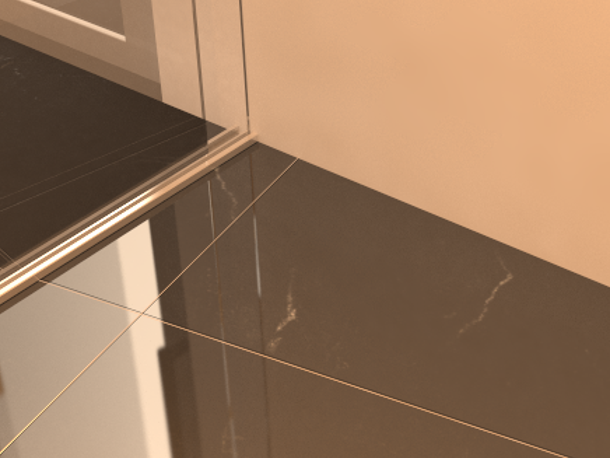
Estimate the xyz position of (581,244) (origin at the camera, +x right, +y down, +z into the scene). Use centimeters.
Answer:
(51, 3, 228)

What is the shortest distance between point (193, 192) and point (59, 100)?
42 cm

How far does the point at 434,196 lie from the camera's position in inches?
97.1

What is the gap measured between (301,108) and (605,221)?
71cm

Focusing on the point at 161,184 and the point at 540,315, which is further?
the point at 161,184

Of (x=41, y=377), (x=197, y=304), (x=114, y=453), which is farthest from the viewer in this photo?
(x=197, y=304)

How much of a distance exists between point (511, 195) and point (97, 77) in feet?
2.63

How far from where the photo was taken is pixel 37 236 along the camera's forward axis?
233 cm

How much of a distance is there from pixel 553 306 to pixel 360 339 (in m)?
0.36

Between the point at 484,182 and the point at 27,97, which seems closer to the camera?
the point at 27,97

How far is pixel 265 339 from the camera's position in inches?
86.3

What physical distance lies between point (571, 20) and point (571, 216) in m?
0.39

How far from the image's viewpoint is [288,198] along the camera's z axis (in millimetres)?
2552

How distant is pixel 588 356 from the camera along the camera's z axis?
2.12 metres

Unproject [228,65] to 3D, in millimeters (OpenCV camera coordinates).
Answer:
(-158, -340, 2588)

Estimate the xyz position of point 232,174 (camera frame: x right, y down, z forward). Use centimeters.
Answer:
(-15, -12, 263)

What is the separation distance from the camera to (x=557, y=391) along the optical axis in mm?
2057

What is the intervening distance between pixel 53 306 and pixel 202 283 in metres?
0.27

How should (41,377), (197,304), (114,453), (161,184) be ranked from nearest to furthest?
(114,453)
(41,377)
(197,304)
(161,184)

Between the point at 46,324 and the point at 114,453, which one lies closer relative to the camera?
the point at 114,453

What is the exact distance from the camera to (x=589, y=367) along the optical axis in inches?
82.7

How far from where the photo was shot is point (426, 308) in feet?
7.37

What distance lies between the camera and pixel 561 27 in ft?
6.82
